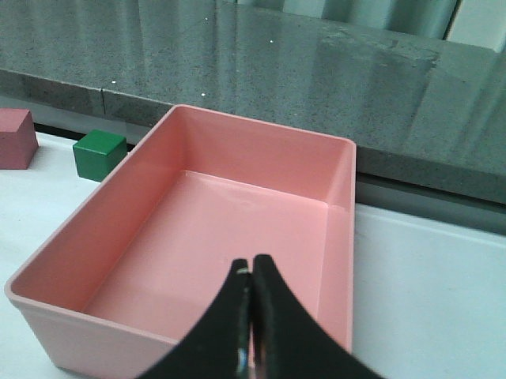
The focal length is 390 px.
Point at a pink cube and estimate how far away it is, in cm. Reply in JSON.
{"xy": [18, 140], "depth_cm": 50.4}
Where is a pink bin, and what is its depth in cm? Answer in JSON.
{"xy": [218, 187], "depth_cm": 54.3}
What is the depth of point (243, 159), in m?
0.54
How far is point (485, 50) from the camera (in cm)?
95.3
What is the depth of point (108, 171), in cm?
51.4
